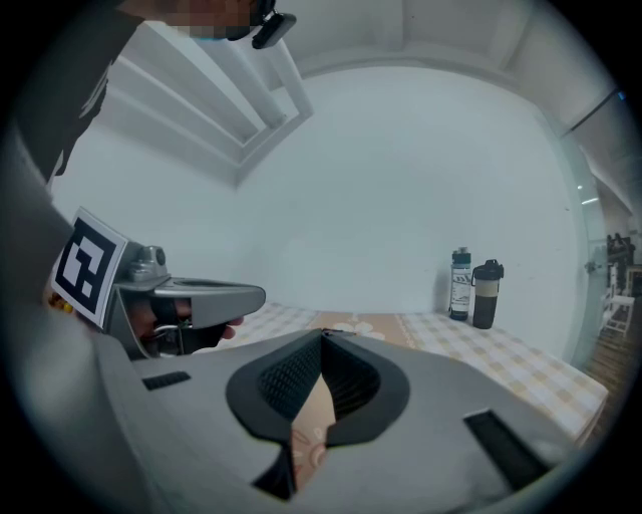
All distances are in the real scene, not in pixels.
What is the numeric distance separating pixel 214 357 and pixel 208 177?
0.938 m

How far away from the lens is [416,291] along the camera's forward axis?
558mm

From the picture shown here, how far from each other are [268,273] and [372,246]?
0.520m

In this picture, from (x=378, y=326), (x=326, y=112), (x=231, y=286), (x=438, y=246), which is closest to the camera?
(x=231, y=286)

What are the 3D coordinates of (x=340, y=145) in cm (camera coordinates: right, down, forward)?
(9.2, -55.5, 67.0)

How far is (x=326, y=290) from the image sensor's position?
2.159ft

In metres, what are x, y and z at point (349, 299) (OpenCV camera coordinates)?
(0.116, 0.197, 0.629)

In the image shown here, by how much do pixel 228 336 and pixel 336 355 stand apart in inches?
4.83

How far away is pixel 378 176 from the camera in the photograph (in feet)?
2.025

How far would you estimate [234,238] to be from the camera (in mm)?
820

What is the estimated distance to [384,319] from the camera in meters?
0.514

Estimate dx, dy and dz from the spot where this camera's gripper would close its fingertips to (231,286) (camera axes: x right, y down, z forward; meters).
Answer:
(-0.080, -0.022, 0.023)

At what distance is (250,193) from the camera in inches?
31.57

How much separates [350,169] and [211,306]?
0.740 metres

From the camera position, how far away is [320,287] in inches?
26.24

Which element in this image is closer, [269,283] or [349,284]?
[349,284]

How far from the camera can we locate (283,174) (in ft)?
2.451

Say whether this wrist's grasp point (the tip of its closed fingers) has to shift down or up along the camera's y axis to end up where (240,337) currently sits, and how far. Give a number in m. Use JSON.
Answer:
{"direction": "down", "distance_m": 0.198}

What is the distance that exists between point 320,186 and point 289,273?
0.445 metres

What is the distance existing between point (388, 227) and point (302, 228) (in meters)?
0.387

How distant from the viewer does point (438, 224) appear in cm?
54.4

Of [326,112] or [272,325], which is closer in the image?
[272,325]

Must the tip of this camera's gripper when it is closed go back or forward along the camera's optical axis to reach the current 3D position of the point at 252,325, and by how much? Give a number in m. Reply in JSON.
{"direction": "forward", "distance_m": 0.369}

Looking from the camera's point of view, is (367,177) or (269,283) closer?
(367,177)

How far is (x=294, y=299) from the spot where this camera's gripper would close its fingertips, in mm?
627

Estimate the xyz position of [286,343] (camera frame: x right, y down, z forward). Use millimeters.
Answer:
(-22, 54, 82)

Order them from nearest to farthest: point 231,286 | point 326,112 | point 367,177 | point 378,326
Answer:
point 231,286
point 378,326
point 367,177
point 326,112
